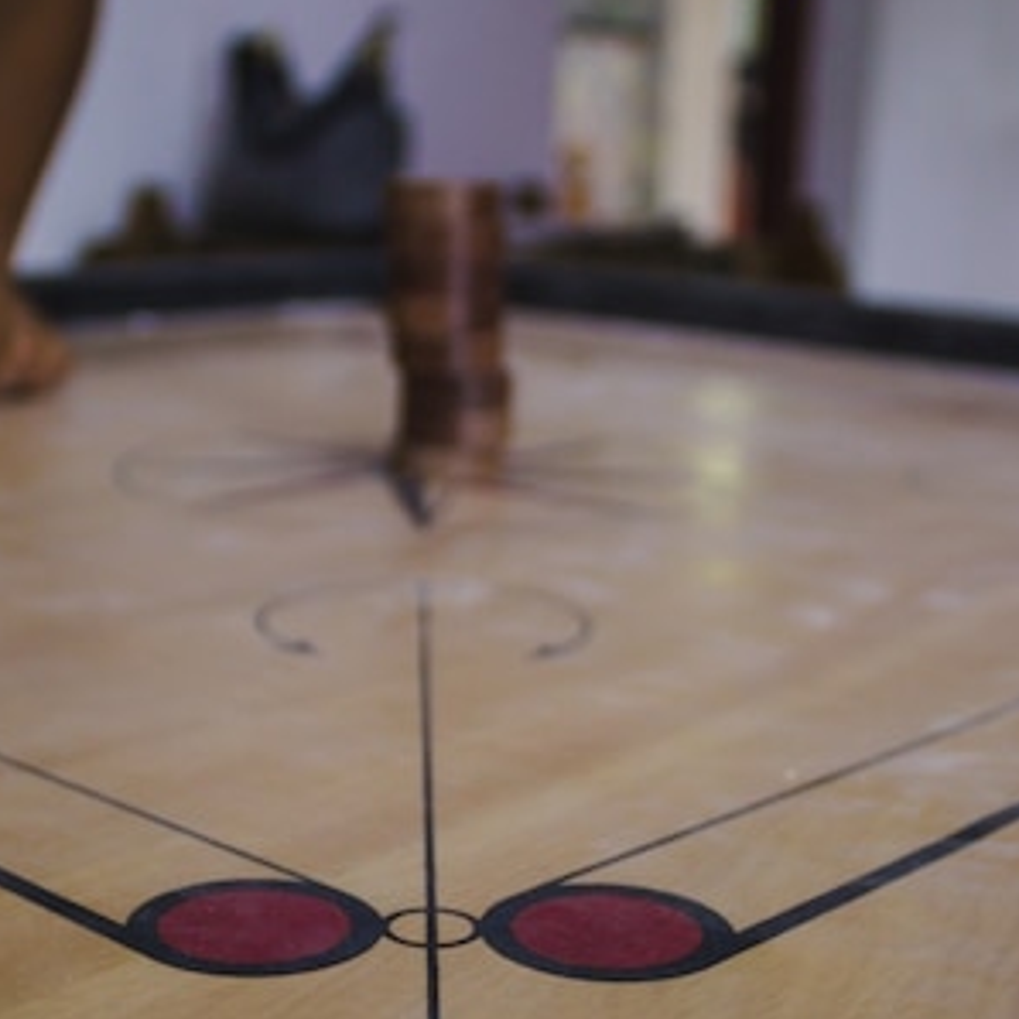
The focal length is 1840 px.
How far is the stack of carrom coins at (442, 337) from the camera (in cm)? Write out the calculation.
Edges: (449, 178), (462, 479)
Actual size ≈ 7.9 cm
Size in pixels = sqrt((462 - 449)^2 + (479 - 178)^2) = 301 px
Depth = focal length * actual size / size in pixels = 1840 * 7.9 / 301 = 48.3 cm
